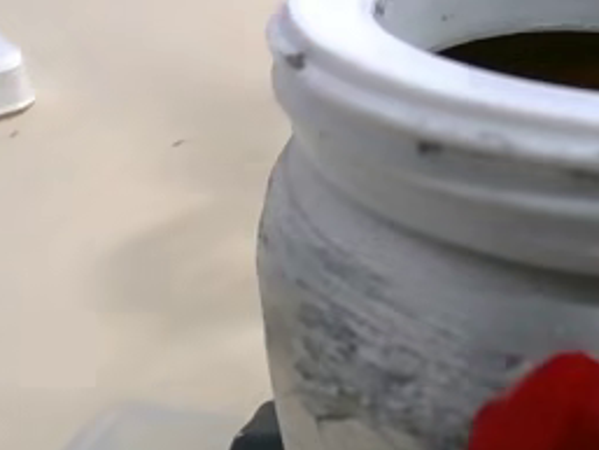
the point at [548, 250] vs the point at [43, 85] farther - The point at [43, 85].
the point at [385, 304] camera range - 0.05 metres.
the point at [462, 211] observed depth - 0.05 metres.
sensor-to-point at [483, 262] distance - 0.05 metres.
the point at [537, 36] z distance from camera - 0.07 metres.
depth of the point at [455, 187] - 0.05 metres.
